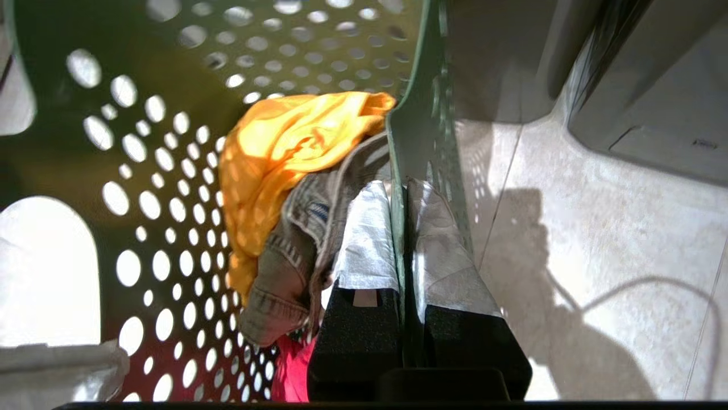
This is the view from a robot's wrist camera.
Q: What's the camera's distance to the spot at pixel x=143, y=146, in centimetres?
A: Its depth is about 19.3 cm.
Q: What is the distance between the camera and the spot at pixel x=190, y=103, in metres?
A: 0.217 m, roughly.
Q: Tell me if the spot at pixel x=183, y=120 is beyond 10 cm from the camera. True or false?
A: true
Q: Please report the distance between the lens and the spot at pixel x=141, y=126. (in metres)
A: That's 0.192 m.
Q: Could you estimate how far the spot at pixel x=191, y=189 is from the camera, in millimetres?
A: Approximately 225 mm.
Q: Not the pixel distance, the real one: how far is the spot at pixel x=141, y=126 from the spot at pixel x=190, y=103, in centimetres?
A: Best guess: 3.4 cm.
